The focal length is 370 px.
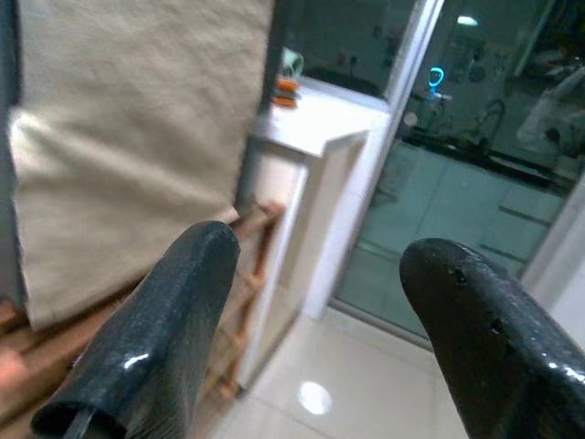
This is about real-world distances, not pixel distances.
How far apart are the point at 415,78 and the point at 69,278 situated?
1028 millimetres

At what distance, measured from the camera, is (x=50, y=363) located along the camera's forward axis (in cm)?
30.2

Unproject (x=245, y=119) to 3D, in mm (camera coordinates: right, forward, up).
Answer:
(-60, 486, 131)

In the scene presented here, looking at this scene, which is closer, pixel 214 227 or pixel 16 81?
pixel 214 227

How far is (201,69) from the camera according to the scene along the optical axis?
0.365 meters

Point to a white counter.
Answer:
(320, 118)

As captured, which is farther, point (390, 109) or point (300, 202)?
point (390, 109)

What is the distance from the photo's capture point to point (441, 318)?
8.2 centimetres

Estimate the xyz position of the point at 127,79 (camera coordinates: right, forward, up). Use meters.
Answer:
(-0.129, 0.291, 0.111)

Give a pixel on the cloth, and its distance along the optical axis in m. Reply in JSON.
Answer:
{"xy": [128, 137], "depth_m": 0.313}

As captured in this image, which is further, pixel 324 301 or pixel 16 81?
pixel 324 301

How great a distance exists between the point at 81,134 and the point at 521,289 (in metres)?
0.298

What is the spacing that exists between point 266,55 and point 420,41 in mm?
713

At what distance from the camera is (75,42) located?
25.0cm

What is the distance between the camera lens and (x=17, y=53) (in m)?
0.241

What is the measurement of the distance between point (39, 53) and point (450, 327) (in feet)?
0.954

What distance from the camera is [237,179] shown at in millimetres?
540

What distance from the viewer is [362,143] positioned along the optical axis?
1.066m

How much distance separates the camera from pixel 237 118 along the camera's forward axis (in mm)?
464
